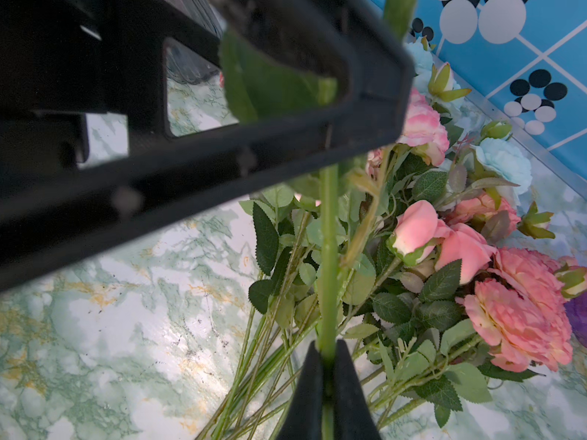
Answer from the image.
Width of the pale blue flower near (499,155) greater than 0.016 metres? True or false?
True.
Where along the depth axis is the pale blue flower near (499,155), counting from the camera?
0.248 metres.
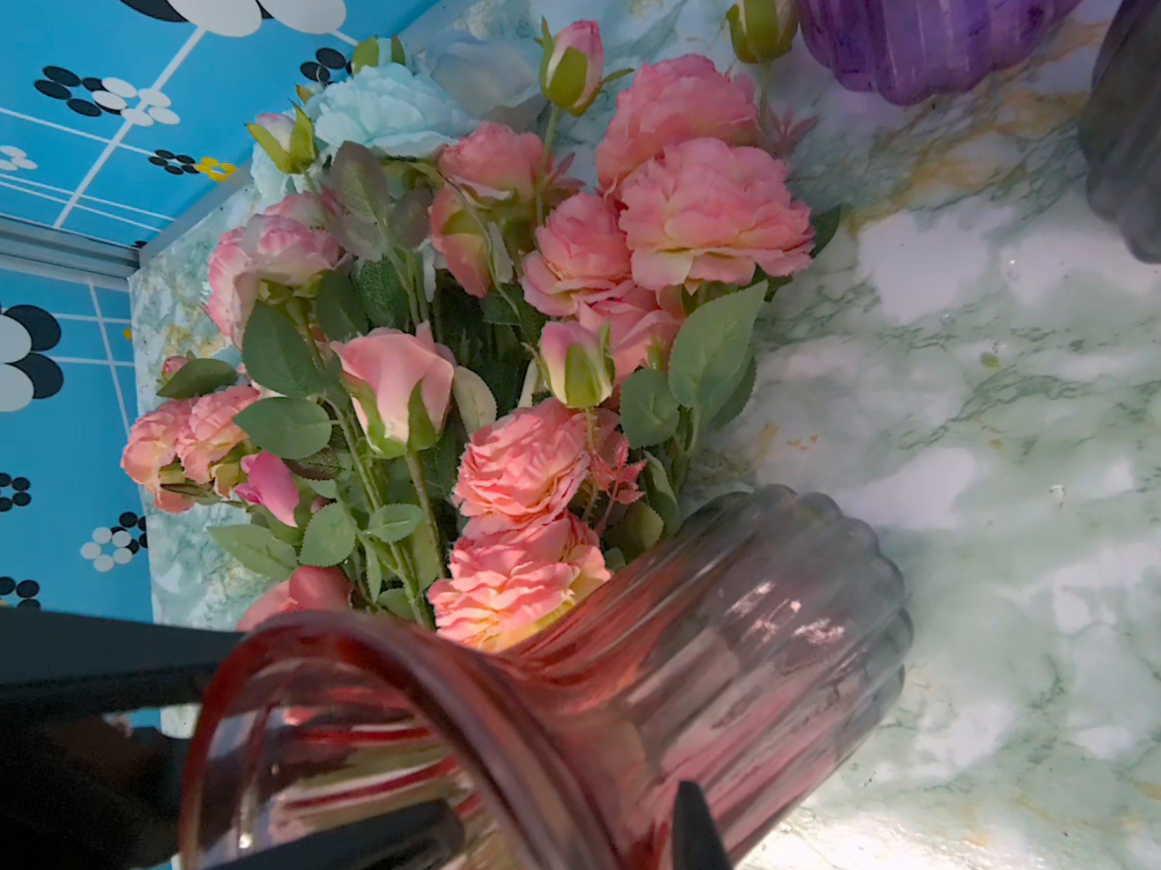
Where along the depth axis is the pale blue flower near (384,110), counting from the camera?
0.249 metres.
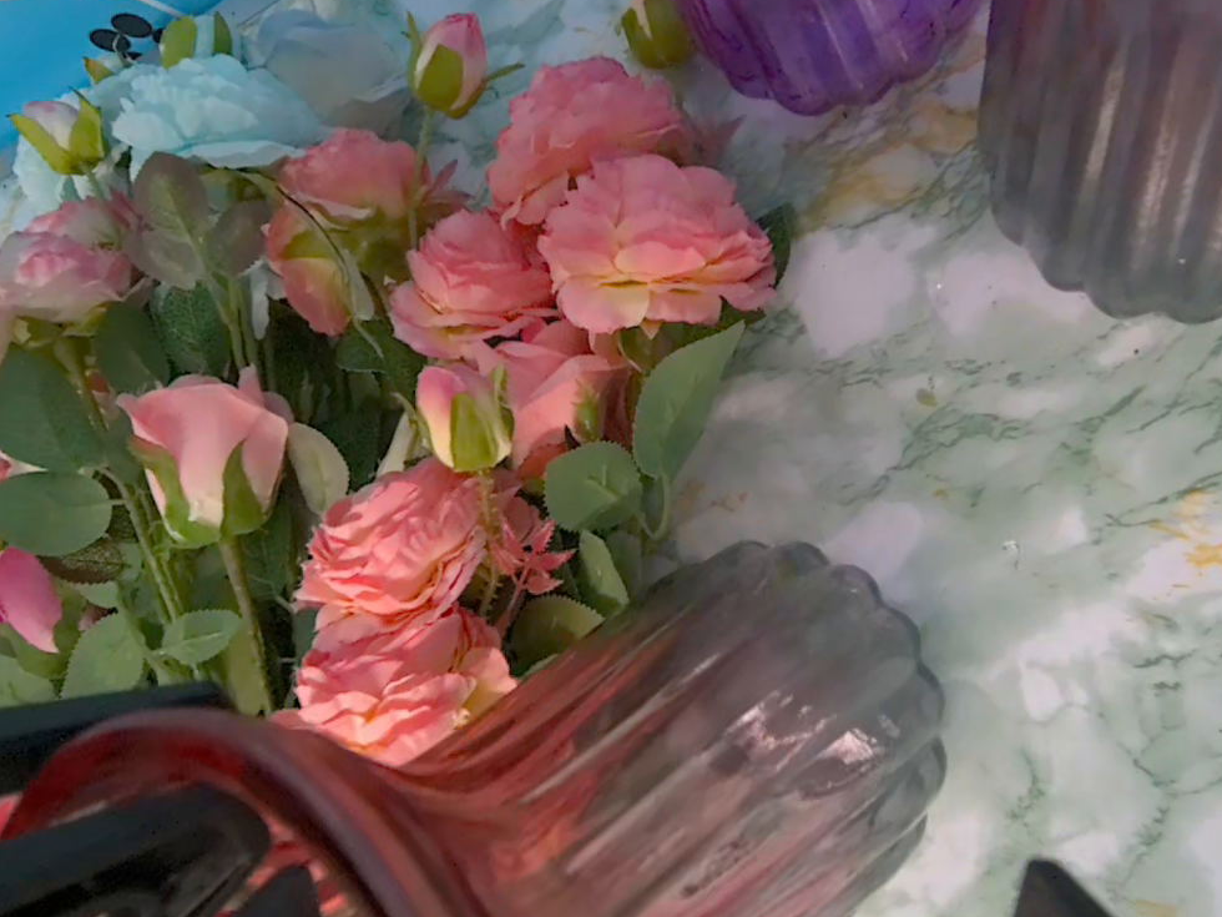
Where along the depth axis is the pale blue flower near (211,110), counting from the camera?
0.288 metres.
